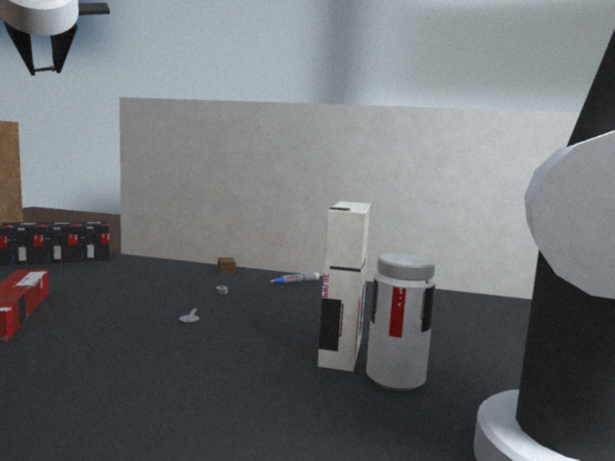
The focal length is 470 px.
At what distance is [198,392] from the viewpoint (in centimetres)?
43.3

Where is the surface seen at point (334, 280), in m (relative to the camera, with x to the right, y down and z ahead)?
(0.028, 0.052, 0.479)

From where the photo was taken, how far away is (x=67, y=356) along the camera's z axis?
48.9cm

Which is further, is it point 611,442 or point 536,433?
point 536,433

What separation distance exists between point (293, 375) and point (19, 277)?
417 mm

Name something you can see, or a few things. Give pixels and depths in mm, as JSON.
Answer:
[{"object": "box", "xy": [21, 298], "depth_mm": 562}, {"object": "jar", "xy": [400, 321], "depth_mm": 438}, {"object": "key", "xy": [189, 318], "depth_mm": 608}, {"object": "block", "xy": [226, 265], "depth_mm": 847}]

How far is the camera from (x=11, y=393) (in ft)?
1.359

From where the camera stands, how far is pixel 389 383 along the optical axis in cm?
45.1

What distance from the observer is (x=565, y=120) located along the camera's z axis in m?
1.021

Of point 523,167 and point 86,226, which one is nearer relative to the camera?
point 86,226

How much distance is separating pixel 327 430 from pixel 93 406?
20.1 cm

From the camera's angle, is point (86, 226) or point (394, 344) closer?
point (394, 344)

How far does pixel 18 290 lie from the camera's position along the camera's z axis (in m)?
0.582

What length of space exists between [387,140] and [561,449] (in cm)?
87.7

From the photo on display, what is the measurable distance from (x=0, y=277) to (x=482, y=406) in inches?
29.10

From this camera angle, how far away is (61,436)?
1.175ft

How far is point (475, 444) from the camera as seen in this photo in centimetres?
35.7

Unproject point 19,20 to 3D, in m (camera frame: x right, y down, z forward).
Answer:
(-0.242, -0.177, 0.392)
